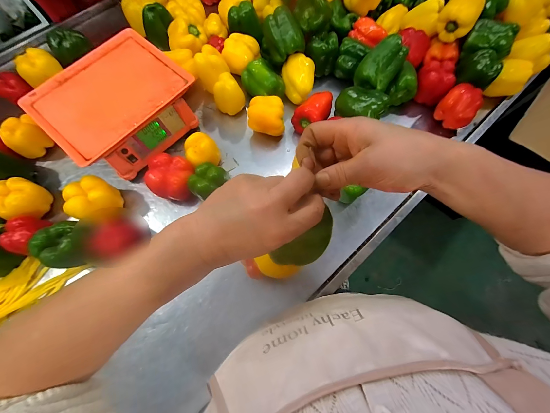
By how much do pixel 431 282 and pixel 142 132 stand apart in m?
1.462

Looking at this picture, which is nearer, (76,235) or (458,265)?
(76,235)

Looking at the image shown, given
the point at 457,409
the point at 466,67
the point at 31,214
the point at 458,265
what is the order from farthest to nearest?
the point at 458,265 → the point at 466,67 → the point at 31,214 → the point at 457,409

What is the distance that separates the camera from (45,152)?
0.583 meters

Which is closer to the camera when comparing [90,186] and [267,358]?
[267,358]

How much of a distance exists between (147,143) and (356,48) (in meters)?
0.576

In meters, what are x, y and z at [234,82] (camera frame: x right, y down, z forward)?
(-0.097, -0.298, 0.557)

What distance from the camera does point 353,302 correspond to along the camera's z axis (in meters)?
0.272

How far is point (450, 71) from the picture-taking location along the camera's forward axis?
0.575m

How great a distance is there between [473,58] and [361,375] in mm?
763

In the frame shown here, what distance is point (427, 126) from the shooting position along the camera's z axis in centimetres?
62.1

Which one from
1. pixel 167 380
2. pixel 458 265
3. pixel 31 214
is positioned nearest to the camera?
pixel 167 380

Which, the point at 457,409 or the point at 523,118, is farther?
the point at 523,118

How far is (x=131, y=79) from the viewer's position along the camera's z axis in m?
0.524

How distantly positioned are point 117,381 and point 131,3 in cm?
91.6

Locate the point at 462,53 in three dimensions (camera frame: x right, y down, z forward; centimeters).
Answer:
(48.6, -39.6, 60.3)

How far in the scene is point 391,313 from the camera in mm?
235

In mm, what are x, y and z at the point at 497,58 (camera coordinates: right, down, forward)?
(543, -361, 567)

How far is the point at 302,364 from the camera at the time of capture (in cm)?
20.9

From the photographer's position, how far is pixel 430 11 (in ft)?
1.977

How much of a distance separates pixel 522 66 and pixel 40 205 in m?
1.204

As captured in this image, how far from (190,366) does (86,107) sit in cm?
58.2

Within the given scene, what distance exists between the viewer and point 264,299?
49.5cm
